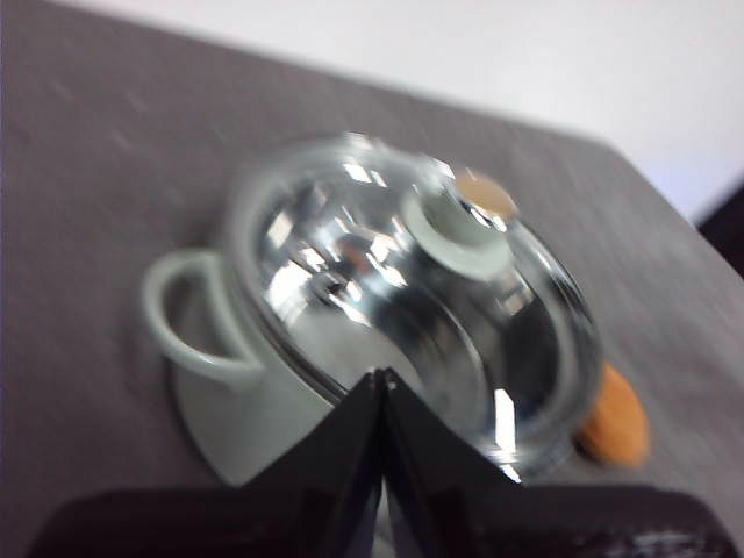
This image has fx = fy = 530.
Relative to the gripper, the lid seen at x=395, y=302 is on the right.
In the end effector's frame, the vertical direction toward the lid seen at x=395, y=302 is down.
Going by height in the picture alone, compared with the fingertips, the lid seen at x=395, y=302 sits higher.
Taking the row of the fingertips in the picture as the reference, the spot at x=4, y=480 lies below it.
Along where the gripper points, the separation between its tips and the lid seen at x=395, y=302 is 28.3cm.
